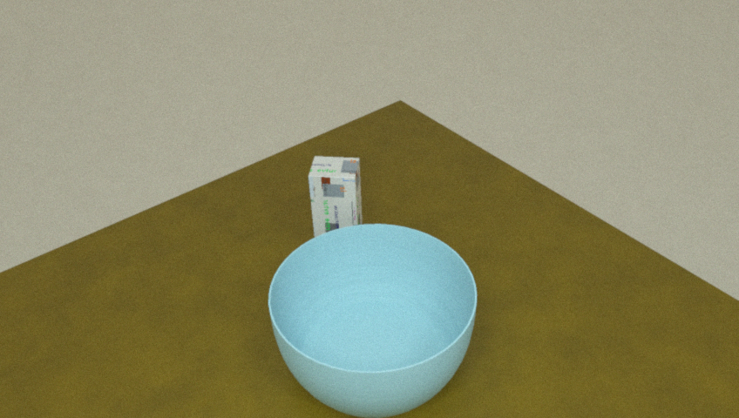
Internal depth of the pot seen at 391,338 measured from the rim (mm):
109
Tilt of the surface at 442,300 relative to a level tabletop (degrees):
70
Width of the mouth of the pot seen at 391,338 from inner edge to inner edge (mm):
229
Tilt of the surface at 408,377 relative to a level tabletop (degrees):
89
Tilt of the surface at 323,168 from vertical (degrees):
90
